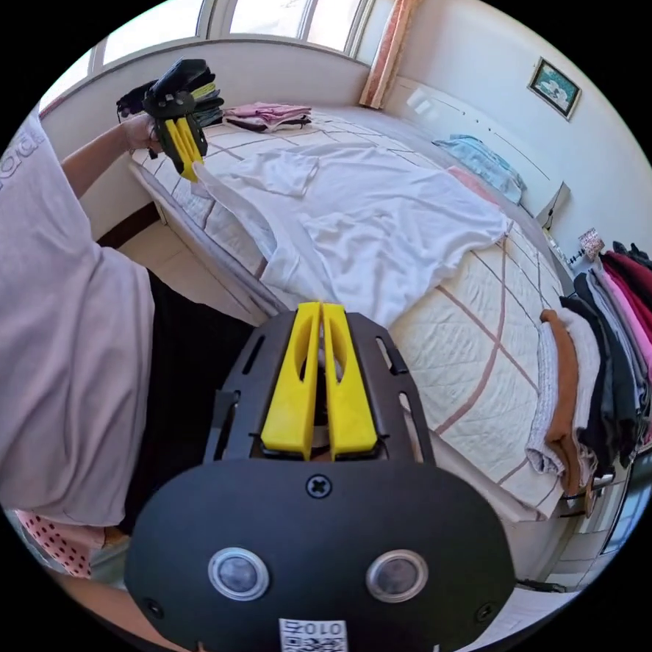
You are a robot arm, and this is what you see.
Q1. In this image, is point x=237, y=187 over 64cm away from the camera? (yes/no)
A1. no

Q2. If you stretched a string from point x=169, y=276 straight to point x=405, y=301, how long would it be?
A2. They're about 113cm apart.

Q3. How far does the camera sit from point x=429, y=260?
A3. 29cm.

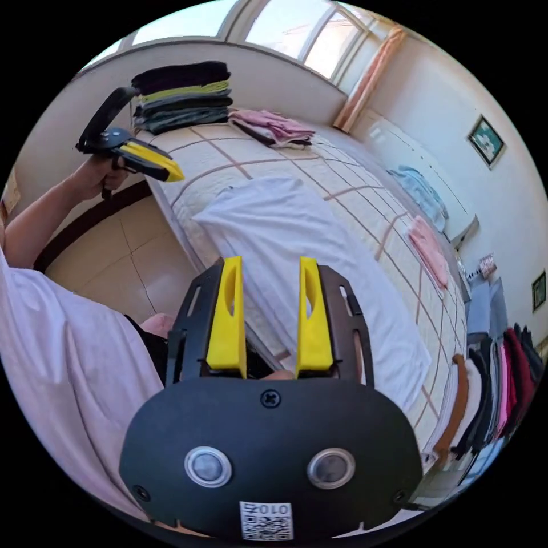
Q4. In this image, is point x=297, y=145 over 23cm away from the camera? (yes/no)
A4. yes

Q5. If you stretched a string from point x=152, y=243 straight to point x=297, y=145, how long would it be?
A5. They're about 93cm apart.

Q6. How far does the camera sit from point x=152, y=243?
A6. 79cm.

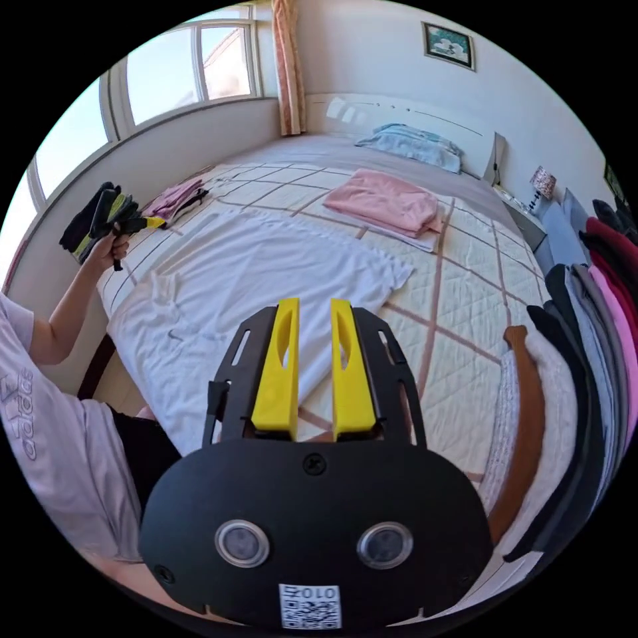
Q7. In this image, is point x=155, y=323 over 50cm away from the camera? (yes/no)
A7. no

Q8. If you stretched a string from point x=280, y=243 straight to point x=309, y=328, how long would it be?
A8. They're about 22cm apart.

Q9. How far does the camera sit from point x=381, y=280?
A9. 32cm.

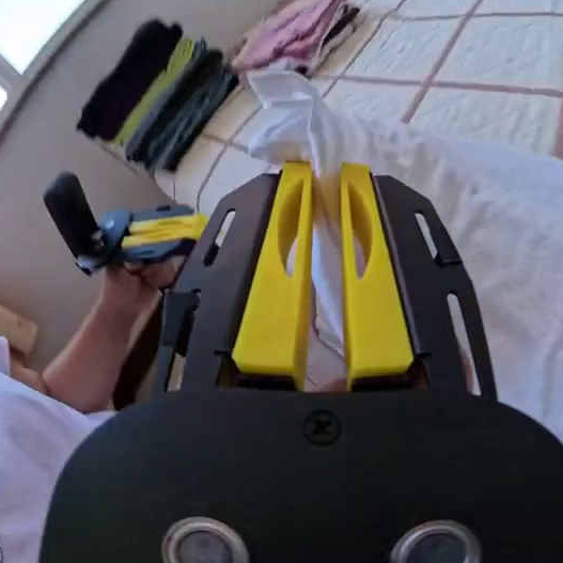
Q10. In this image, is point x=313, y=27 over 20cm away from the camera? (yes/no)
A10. yes

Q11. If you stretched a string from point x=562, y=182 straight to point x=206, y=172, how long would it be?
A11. They're about 62cm apart.

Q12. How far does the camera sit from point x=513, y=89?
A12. 22cm.

